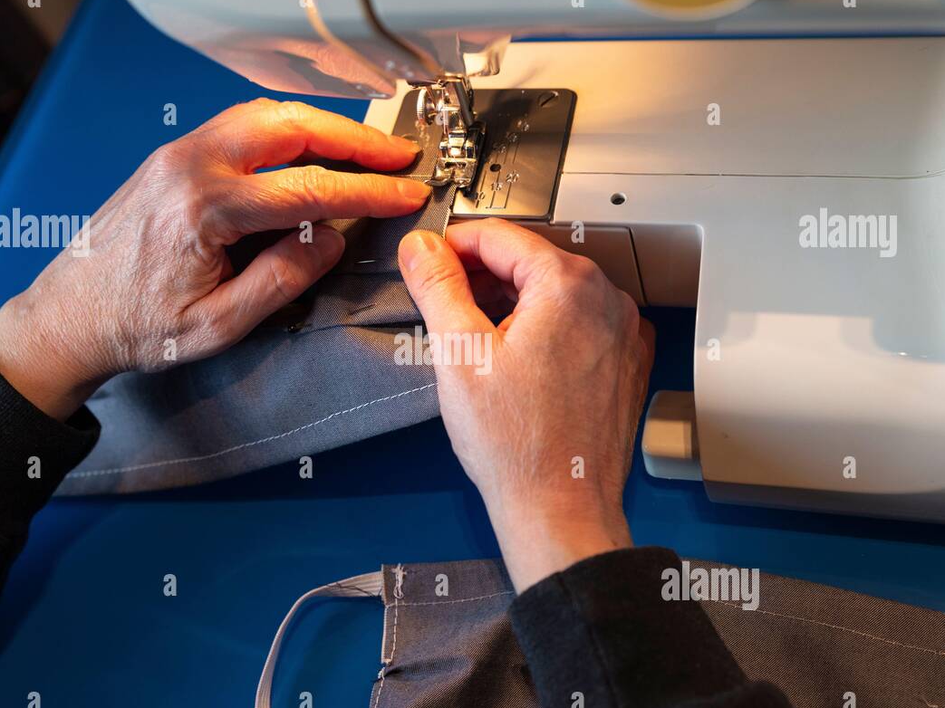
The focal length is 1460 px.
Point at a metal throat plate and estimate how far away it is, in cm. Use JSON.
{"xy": [512, 150], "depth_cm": 46.2}
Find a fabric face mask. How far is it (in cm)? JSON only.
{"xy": [281, 377], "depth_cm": 46.1}
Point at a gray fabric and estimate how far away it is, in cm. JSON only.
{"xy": [768, 645], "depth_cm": 42.4}
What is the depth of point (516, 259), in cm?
43.0
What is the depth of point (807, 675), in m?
0.42
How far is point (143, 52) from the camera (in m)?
0.62
